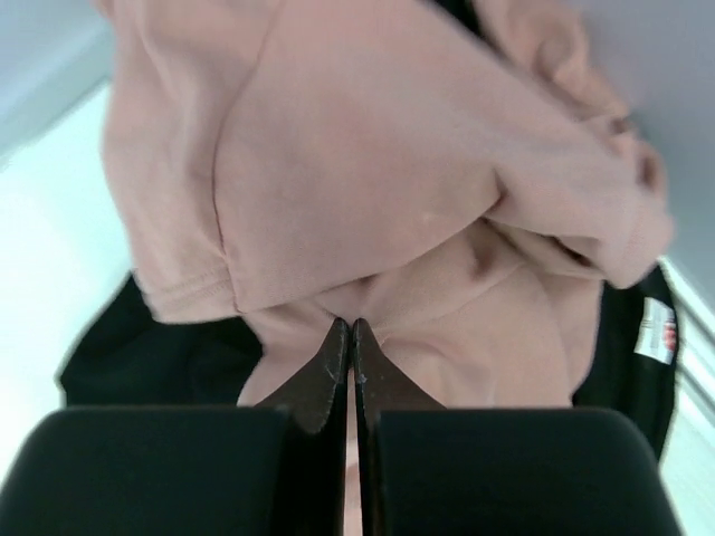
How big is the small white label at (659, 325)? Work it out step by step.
Real size ≈ 3.0 cm
Opposite edges: (653, 357), (664, 303)
Size in pixels = sqrt((664 - 653)^2 + (357 - 303)^2) = 55 px
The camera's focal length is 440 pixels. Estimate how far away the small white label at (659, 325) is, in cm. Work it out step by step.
Distance from the camera = focal length * real size / size in pixels = 440 * 3.0 / 55 = 24.0 cm
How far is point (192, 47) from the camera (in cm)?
18.5
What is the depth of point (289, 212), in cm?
17.6
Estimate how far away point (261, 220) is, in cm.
17.6
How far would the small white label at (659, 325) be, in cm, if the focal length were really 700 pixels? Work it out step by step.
Distance from the camera = focal length * real size / size in pixels = 700 * 3.0 / 55 = 38.2 cm
